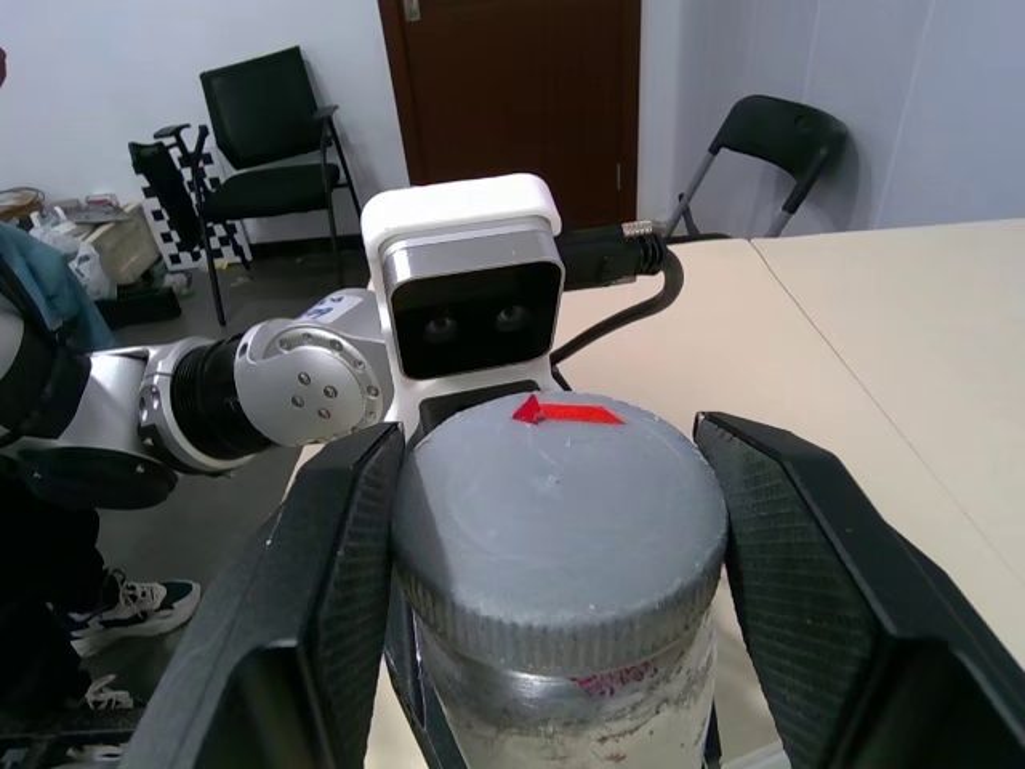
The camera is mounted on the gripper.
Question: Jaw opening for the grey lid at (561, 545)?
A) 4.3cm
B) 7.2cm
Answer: A

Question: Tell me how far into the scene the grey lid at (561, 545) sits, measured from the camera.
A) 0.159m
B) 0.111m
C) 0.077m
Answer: C

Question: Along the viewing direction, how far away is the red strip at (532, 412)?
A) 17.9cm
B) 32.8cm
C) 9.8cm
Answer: C

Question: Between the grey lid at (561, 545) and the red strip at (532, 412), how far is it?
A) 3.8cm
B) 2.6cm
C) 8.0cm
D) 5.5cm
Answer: B

